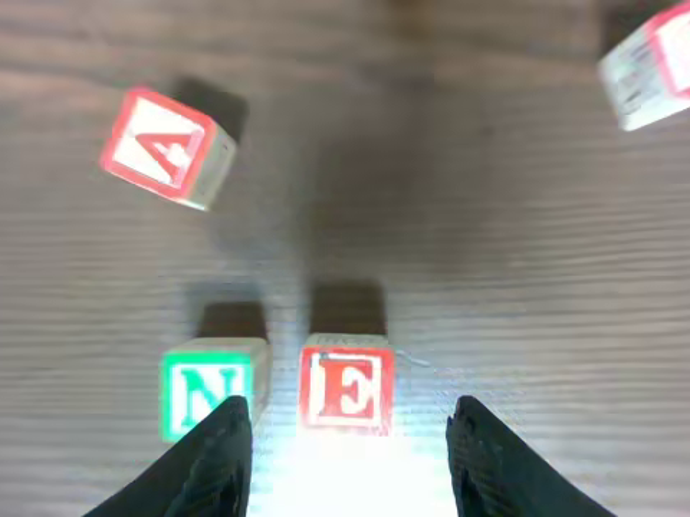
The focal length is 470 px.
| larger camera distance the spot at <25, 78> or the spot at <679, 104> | spot at <25, 78> |
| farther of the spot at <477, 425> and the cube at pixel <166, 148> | cube at pixel <166, 148> |
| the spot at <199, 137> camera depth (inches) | 6 |
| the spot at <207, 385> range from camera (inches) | 6 |
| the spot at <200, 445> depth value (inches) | 3 |
